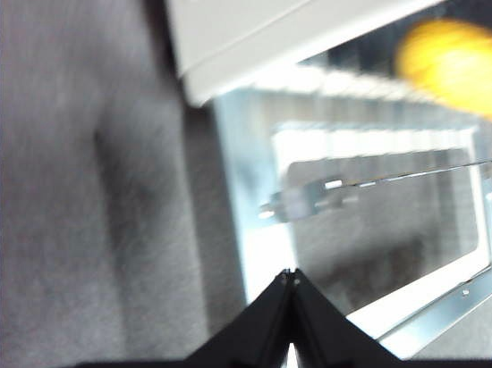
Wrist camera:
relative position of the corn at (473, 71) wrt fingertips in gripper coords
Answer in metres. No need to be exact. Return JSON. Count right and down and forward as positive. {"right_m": 0.11, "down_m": -0.06, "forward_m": 0.15}
